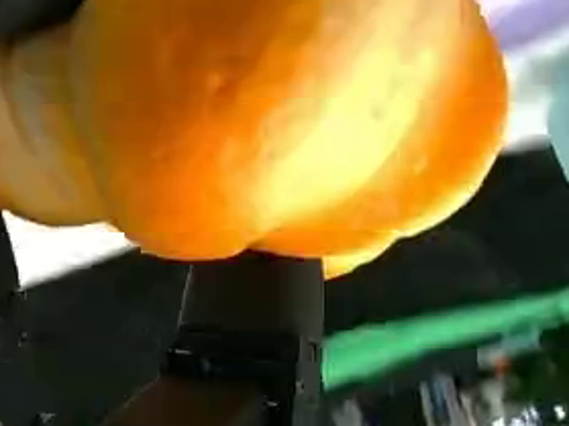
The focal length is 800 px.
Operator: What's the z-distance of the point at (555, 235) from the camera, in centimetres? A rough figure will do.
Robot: 90 cm
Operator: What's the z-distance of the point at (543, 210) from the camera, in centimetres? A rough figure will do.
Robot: 90 cm
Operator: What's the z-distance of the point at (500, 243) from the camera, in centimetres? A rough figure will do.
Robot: 88 cm
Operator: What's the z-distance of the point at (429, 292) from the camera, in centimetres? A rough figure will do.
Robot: 84 cm
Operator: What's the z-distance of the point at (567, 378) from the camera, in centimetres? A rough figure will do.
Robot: 388 cm
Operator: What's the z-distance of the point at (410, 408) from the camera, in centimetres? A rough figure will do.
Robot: 397 cm
